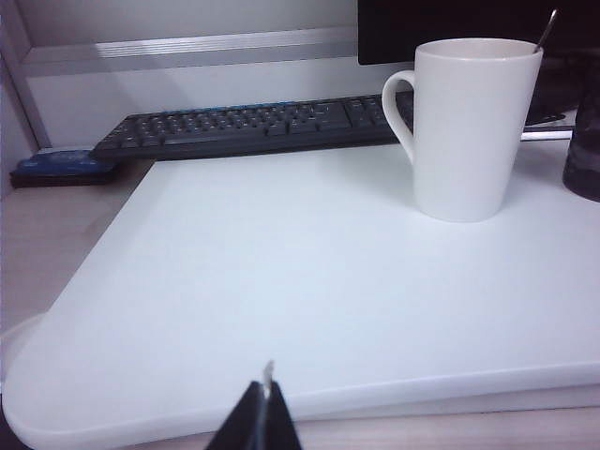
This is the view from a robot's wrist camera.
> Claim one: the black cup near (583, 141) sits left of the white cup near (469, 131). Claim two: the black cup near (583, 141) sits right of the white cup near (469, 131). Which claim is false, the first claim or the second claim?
the first claim
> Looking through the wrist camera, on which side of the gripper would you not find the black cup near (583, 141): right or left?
left
